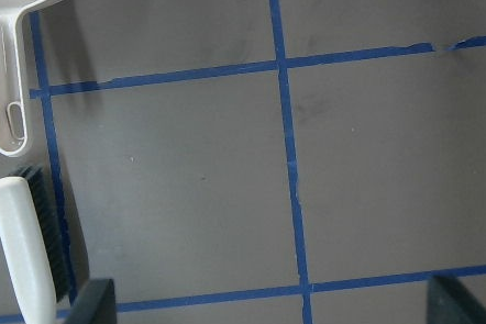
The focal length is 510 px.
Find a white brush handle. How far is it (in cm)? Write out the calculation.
Pixel: (10, 193)
Opposite edges: (8, 265), (46, 255)
Span in the image = sqrt((46 - 8)^2 + (265 - 255)^2) = 39 px
Actual span ≈ 3.8 cm
Distance = focal length * actual span / span in the image = 510 * 3.8 / 39 = 49.7 cm
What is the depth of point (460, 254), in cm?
52.9
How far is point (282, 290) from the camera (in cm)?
53.4
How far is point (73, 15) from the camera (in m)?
0.513
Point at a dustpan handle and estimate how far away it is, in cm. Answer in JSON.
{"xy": [7, 81], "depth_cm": 45.9}
